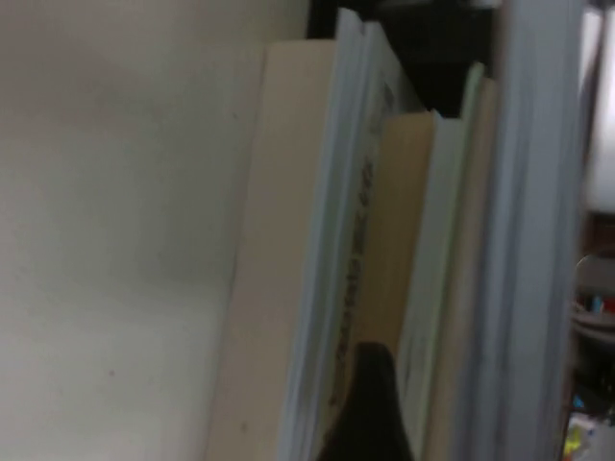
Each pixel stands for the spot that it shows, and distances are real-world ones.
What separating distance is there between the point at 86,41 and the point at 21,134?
1.46 inches

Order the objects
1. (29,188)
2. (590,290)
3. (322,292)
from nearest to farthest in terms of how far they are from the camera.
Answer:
(29,188)
(322,292)
(590,290)

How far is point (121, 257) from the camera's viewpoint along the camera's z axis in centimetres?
19.1

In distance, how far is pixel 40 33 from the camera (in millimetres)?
157

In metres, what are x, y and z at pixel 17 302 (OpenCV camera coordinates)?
(-0.077, 0.017, 0.157)

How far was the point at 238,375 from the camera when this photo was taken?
0.242 meters

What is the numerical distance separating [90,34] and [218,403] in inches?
6.03

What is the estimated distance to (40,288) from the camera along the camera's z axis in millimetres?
163

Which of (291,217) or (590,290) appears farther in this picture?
(590,290)

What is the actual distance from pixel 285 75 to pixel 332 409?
141 millimetres

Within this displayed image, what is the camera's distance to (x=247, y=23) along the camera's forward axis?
0.812 ft

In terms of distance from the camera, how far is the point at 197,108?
222 mm

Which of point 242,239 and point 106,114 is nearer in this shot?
point 106,114

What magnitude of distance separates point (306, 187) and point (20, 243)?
0.112 m

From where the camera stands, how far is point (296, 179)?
0.238 meters

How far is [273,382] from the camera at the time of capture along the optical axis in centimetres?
23.1

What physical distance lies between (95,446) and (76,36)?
0.127 m

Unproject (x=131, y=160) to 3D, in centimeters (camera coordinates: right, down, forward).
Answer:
(-5.7, -2.5, 19.1)

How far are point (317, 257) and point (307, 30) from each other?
140 mm

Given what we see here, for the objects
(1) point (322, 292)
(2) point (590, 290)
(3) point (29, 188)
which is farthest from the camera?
(2) point (590, 290)

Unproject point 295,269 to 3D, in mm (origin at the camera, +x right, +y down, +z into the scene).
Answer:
(-3, 12, 231)

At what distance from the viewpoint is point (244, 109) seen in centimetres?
25.1
